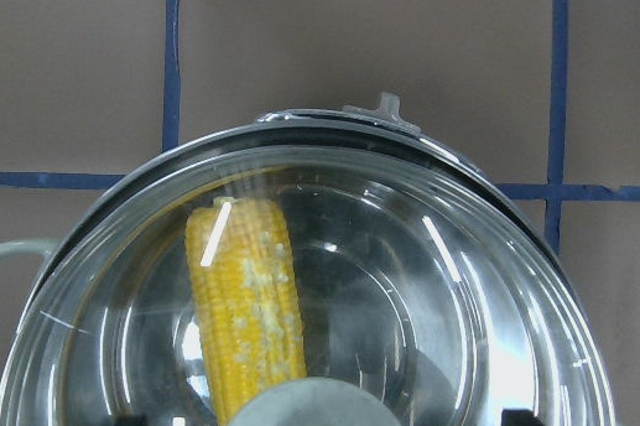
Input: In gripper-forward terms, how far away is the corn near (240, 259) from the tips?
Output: 109 millimetres
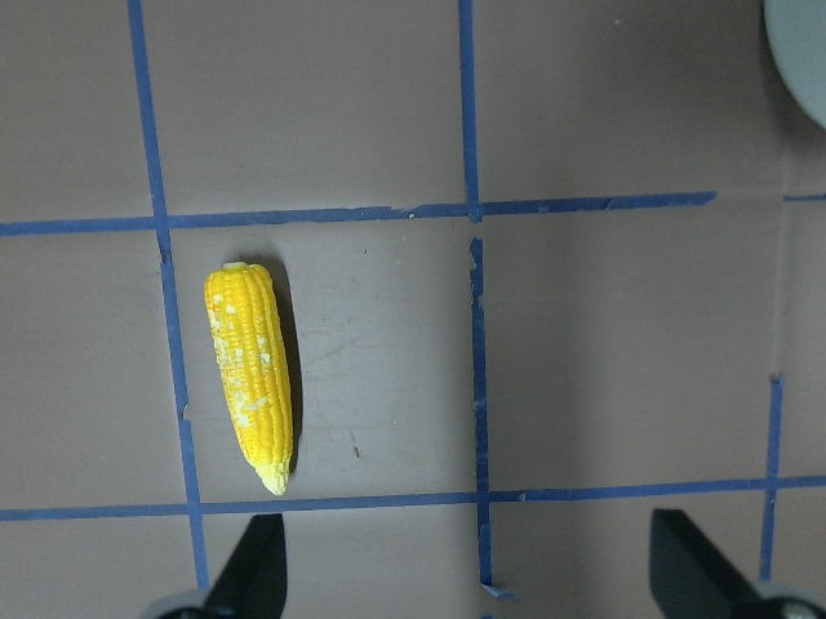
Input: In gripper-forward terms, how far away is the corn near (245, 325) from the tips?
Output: 269 millimetres
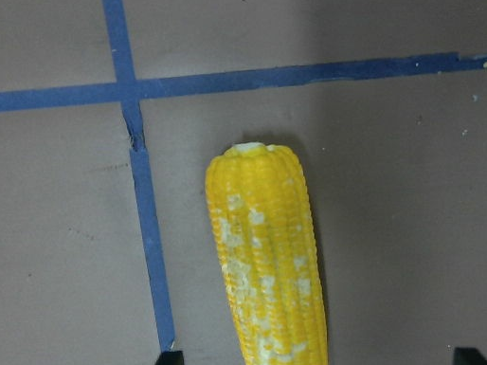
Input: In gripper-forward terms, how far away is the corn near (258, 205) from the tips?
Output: 36 millimetres
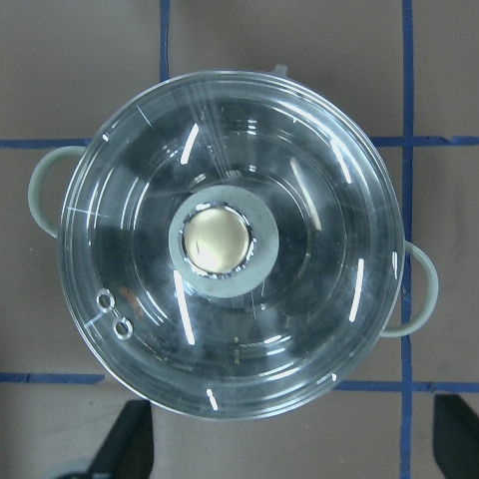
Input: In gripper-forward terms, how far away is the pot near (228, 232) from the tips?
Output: 106 millimetres
